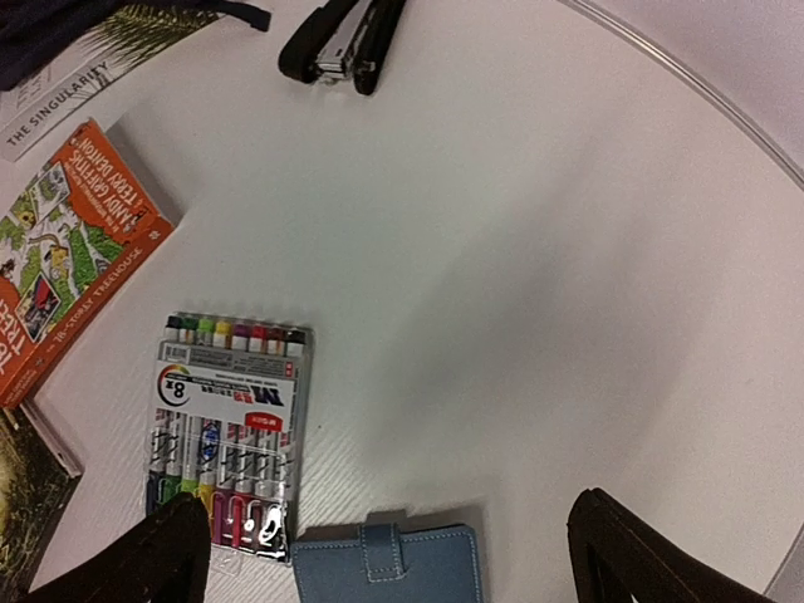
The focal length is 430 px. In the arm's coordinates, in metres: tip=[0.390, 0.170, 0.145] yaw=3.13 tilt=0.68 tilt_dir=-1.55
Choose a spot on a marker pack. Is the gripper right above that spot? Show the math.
Marker pack: pixel (228, 421)
Spot straight below the gripper: (403, 448)
Error right in the picture: about -0.102 m
Error up in the picture: about 0.013 m
Picture right, in the arm's axes = (cos(yaw), sin(yaw)) = (cos(3.13), sin(3.13)) = (-1.000, 0.012)
Picture up, in the arm's axes = (-sin(yaw), cos(yaw)) = (-0.012, -1.000)
Move = error right * picture right + error up * picture up = -0.102 * (-1.000, 0.012) + 0.013 * (-0.012, -1.000) = (0.102, -0.014) m
Target = tip + move = (0.390, 0.170) + (0.102, -0.014) = (0.492, 0.156) m
Distance to move = sqrt(0.102^2 + (-0.014)^2) = 0.103 m
Lined up (within 0.02 m)? 0.103 >= 0.02, so no
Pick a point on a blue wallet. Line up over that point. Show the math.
Blue wallet: pixel (391, 567)
Spot straight below the gripper: (403, 448)
Error right in the picture: about -0.007 m
Error up in the picture: about -0.067 m
Picture right, in the arm's axes = (cos(yaw), sin(yaw)) = (cos(3.13), sin(3.13)) = (-1.000, 0.012)
Picture up, in the arm's axes = (-sin(yaw), cos(yaw)) = (-0.012, -1.000)
Move = error right * picture right + error up * picture up = -0.007 * (-1.000, 0.012) + (-0.067) * (-0.012, -1.000) = (0.008, 0.067) m
Target = tip + move = (0.390, 0.170) + (0.008, 0.067) = (0.398, 0.237) m
Distance to move = sqrt(0.008^2 + 0.067^2) = 0.067 m
Lined up to begin with (within 0.02 m)? 0.067 >= 0.02, so no
